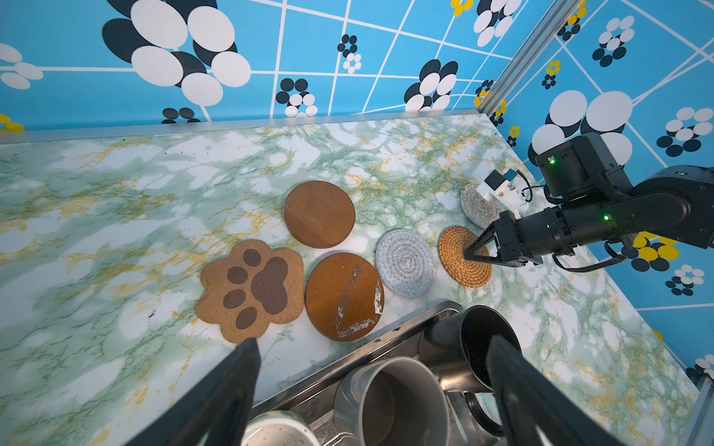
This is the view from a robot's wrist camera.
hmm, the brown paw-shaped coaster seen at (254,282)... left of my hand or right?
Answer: left
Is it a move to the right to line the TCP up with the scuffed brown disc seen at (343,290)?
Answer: no
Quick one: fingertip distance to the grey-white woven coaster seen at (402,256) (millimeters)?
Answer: 315 millimeters
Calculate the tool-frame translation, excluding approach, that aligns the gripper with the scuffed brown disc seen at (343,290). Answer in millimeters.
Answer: left: 36 millimeters, then down: 160 millimeters
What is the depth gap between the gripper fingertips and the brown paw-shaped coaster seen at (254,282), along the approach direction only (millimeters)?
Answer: 182 millimeters
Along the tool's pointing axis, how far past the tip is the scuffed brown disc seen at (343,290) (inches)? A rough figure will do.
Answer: 8 inches
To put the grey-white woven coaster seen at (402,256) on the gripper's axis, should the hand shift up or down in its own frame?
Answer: down
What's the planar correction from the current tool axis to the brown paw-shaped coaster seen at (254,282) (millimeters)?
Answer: left: 146 millimeters, then down: 133 millimeters
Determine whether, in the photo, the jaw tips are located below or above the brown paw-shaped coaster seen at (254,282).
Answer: below
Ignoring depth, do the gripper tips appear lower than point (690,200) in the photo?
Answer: yes
